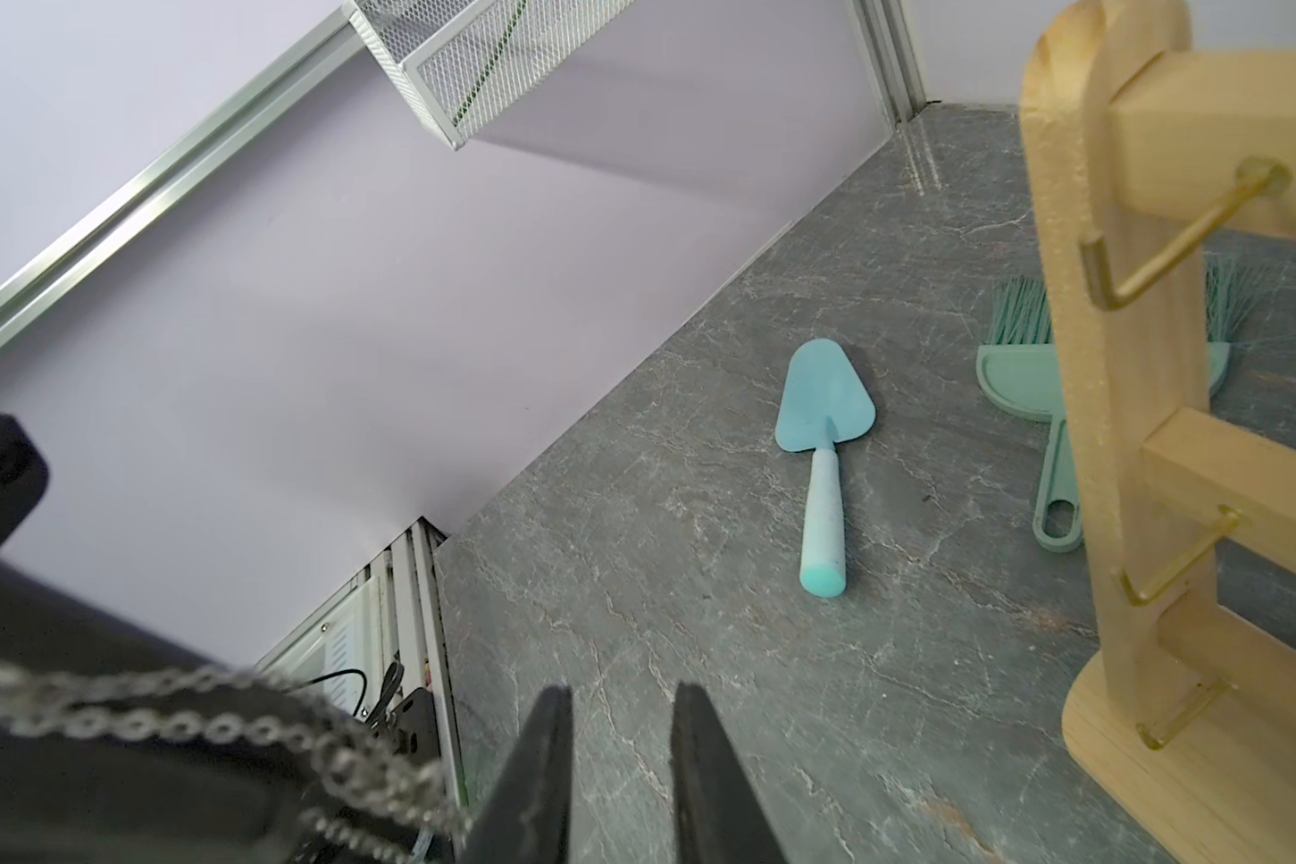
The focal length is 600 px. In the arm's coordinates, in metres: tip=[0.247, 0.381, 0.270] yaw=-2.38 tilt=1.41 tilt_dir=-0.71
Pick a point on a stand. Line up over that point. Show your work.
Stand: at (1098, 418)
Going straight down, the gripper lands: below the image
Gap right in the image ≈ 0.098 m
Gap up in the image ≈ 0.065 m
Image right, in the arm's axes = (cos(yaw), sin(yaw)) = (cos(-2.38), sin(-2.38)) = (-0.724, -0.690)
Image up, in the arm's axes = (-sin(yaw), cos(yaw)) = (0.690, -0.724)
Move = gap right · image right + gap up · image up = 0.098 · (-0.724, -0.690) + 0.065 · (0.690, -0.724) = (-0.026, -0.115) m
Target = tip + move = (0.247, 0.381) + (-0.026, -0.115) = (0.221, 0.266) m
Distance to move = √((-0.026)² + (-0.115)²) = 0.118 m
Lined up already (within 0.02 m)? 0.118 ≥ 0.02, so no
